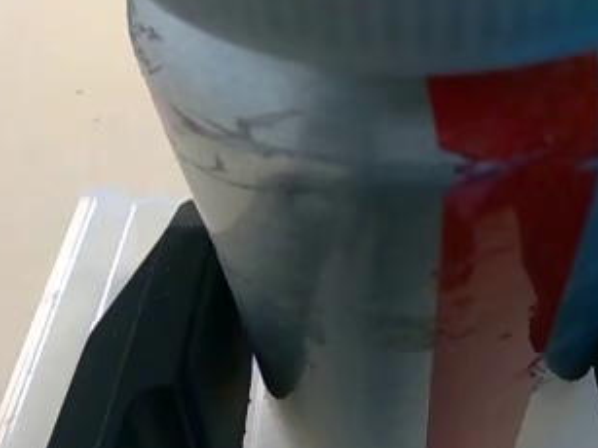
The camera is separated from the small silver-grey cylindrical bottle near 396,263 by 73 mm.
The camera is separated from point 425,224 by 68 mm.
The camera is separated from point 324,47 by 57 mm.
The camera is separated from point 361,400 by 96 mm.
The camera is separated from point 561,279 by 80 mm.
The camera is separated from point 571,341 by 95 mm.
